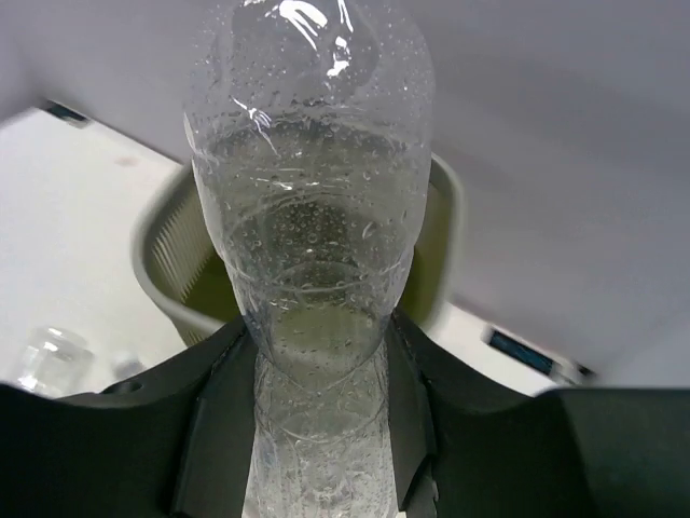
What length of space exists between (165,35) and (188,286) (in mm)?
421

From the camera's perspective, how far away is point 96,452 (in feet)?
0.162

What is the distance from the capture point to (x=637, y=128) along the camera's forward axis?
1.246ft

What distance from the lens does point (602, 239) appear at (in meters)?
0.470

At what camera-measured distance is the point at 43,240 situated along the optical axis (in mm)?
670

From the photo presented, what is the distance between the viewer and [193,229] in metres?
0.388

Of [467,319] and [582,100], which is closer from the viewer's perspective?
[582,100]

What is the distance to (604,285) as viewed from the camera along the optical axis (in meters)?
0.511

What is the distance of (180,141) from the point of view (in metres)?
0.757

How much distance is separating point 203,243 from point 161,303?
13.8cm

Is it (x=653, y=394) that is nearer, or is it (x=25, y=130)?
(x=653, y=394)

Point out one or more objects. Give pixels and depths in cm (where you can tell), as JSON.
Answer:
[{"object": "bin", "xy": [174, 260], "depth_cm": 35.8}, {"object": "bottle", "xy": [314, 248]}]

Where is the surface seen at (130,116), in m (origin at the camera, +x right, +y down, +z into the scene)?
(-0.402, -0.280, 0.784)

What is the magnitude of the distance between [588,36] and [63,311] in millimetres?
706

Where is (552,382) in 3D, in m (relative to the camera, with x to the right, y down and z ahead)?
(0.300, 0.170, 0.608)

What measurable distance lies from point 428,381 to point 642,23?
39.4 cm

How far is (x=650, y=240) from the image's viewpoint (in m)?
0.443
